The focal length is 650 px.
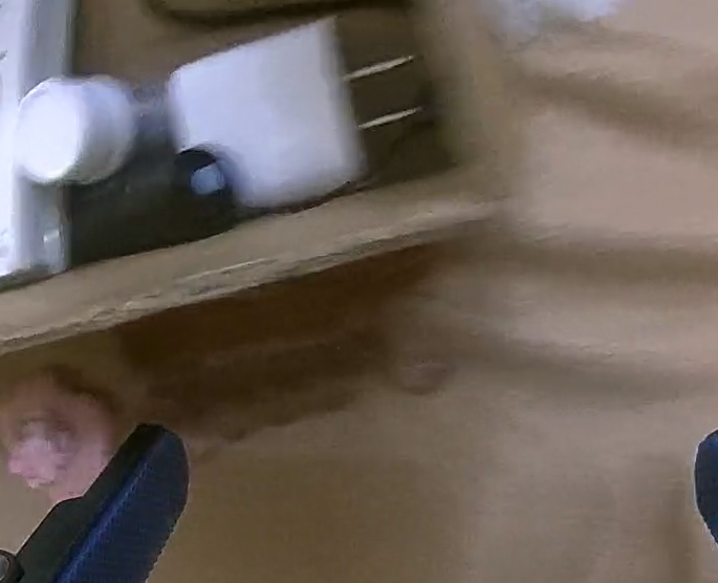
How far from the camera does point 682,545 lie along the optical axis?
0.13 metres

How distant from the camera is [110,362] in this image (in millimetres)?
162

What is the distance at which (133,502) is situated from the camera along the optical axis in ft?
0.32

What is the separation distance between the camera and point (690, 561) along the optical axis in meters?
0.13

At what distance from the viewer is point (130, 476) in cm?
10.1

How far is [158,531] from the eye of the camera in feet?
0.35
